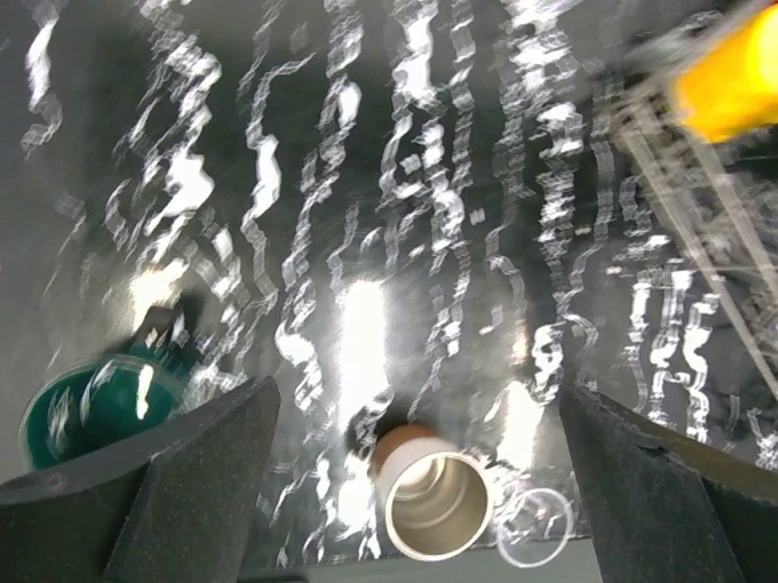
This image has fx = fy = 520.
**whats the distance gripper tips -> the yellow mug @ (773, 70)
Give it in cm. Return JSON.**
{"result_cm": 41.2}

